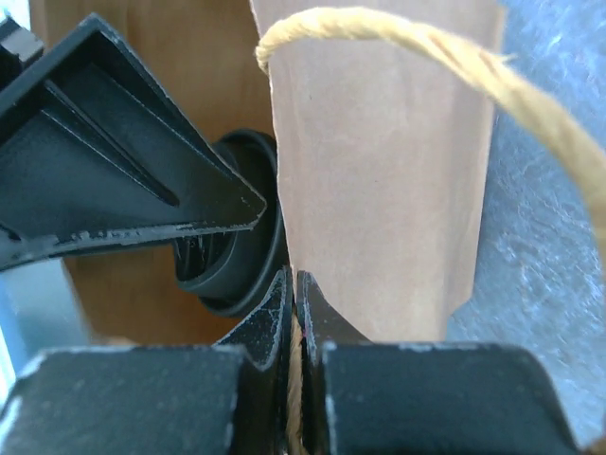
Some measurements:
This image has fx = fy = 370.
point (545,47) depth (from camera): 0.365 metres
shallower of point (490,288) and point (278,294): Point (278,294)
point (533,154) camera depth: 0.370 metres
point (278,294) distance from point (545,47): 0.406 metres
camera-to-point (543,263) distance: 0.370 metres
